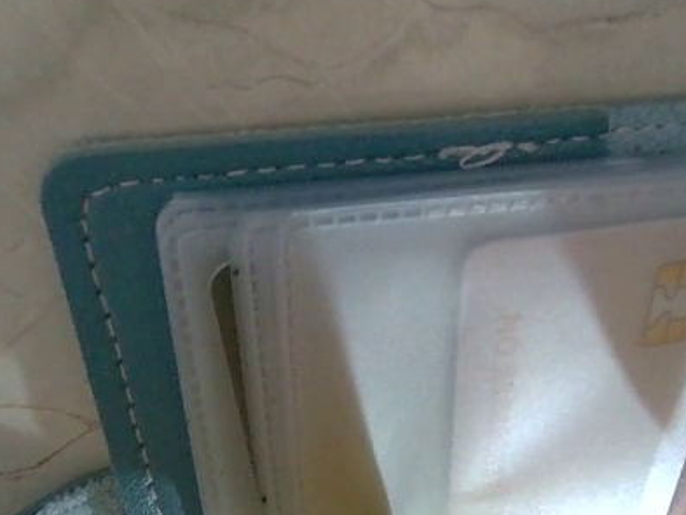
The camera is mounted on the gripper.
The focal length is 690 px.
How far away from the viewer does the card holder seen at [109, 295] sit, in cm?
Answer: roughly 7 centimetres
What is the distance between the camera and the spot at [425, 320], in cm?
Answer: roughly 7 centimetres
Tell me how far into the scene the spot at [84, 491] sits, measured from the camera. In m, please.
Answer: roughly 0.08 metres
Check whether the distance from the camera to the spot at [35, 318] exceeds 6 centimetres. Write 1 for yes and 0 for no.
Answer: 1
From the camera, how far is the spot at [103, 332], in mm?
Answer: roughly 74 millimetres
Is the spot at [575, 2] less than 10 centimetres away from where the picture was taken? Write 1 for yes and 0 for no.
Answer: 1
